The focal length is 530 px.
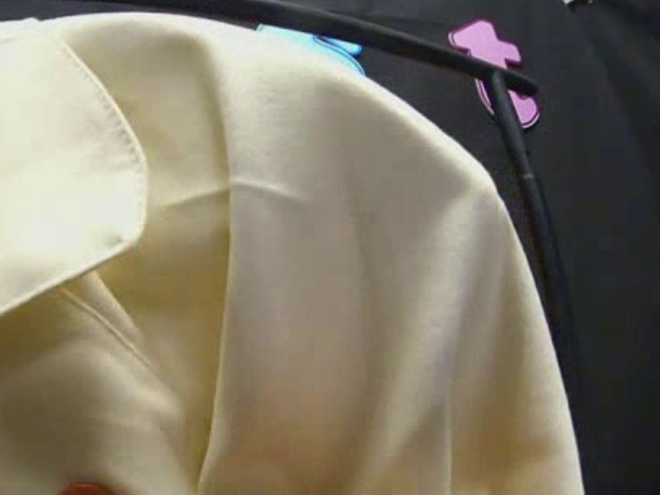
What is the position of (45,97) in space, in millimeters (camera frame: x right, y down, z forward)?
(-70, -45, 112)

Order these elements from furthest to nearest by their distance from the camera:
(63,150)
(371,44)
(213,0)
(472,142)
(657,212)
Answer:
(657,212) → (472,142) → (371,44) → (213,0) → (63,150)

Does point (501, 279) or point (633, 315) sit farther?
point (633, 315)

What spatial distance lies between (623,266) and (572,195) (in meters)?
0.22

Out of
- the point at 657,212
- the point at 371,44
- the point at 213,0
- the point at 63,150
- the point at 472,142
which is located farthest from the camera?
the point at 657,212

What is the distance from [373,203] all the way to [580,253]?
3.338ft

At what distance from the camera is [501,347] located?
126mm

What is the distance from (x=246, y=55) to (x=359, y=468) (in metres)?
0.12

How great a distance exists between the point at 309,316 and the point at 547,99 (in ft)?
3.96

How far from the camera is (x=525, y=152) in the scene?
0.39 metres

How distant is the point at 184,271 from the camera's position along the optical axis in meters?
0.12

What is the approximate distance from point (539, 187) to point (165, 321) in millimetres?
346

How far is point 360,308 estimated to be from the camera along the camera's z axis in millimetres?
121

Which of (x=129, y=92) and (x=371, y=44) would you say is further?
(x=371, y=44)

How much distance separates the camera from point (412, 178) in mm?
119

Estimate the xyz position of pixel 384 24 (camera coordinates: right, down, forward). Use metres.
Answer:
(0.135, -0.542, 1.020)

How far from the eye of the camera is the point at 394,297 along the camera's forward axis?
0.396 feet

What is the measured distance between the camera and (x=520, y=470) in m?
0.12

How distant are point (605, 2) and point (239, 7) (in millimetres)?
1668

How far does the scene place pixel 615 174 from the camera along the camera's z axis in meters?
1.12

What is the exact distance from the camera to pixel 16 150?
0.10 meters

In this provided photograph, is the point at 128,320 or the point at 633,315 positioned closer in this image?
the point at 128,320

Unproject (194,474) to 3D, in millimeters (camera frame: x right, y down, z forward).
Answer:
(-31, 62, 110)
